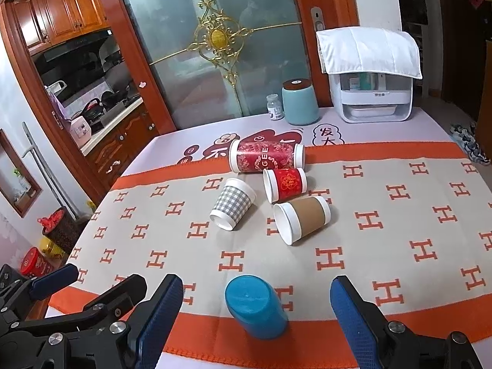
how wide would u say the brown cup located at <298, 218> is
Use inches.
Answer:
My estimate is 2.4in.
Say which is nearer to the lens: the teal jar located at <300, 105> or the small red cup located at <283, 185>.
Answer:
The small red cup is the nearer one.
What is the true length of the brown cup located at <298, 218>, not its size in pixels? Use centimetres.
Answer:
Looks like 10.2cm.
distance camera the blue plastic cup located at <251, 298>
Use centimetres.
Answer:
Roughly 26.3cm.
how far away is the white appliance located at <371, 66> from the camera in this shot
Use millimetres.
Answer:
Looks like 480mm.
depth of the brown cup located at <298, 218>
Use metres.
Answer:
I'd estimate 0.379m.
